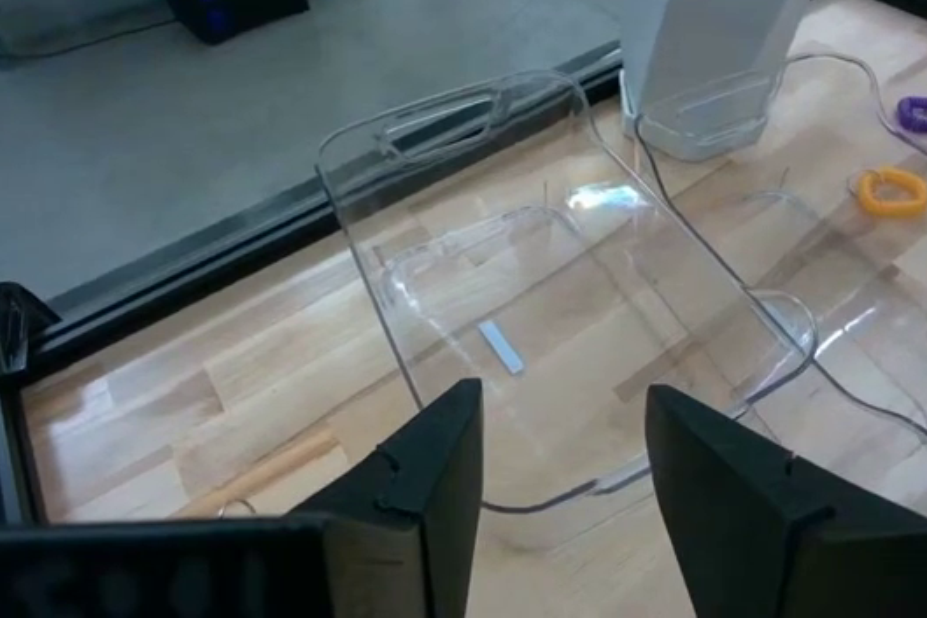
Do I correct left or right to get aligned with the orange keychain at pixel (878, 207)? right
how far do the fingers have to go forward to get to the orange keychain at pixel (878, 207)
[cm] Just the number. 32.5
